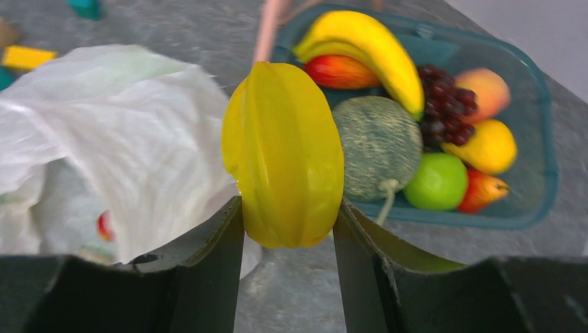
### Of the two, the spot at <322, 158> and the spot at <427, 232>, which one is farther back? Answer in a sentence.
Seen from the camera, of the spot at <322, 158> and the spot at <427, 232> the further one is the spot at <427, 232>.

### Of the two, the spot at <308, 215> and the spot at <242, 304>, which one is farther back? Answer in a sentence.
Seen from the camera, of the spot at <308, 215> and the spot at <242, 304> the further one is the spot at <242, 304>.

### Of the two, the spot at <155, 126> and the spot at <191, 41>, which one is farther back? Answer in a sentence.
Seen from the camera, of the spot at <155, 126> and the spot at <191, 41> the further one is the spot at <191, 41>.

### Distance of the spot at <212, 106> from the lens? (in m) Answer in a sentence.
The distance from the camera to the spot at <212, 106> is 0.291 metres.

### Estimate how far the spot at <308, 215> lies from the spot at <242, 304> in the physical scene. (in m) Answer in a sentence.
distance from the spot at <242, 304> to the spot at <308, 215> is roughly 0.284 metres

